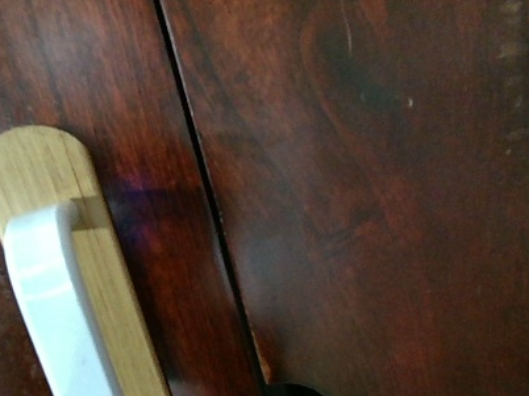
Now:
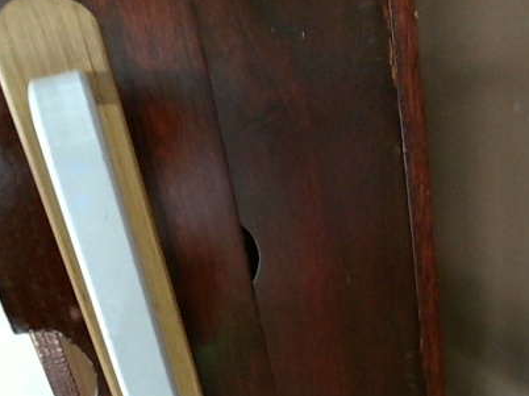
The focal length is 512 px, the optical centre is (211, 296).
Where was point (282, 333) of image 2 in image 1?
out of view
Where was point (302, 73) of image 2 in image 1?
[408, 160]
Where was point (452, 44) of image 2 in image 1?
out of view
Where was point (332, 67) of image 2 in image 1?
[456, 149]
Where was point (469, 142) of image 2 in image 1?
out of view
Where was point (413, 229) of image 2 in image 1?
out of view
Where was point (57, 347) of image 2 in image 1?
out of view
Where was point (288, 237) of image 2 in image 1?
out of view
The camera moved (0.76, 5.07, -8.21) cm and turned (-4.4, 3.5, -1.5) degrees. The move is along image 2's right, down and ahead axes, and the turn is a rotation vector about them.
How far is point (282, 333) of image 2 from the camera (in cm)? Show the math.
In image 1: out of view, so can't triangulate
Depth by eye ≈ 26.4 cm
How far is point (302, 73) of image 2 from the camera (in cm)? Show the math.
In image 1: (408, 160)
Lens distortion: small
Corrected for the turn = (408, 160) rotated by (4.4, -3.5, 1.5) degrees = (381, 125)
Disparity in x = 381 - 302 = 79 px
Pixels from centre = 381 - 211 = 170 px
Depth = (focal length · move right - pixels from centre · move ahead) / disparity = (512 · 0.76 - 170 · (-8.21)) / 79 = (389.12 - (-1395.7)) / 79 = 1784.82 / 79 = 22.6 cm
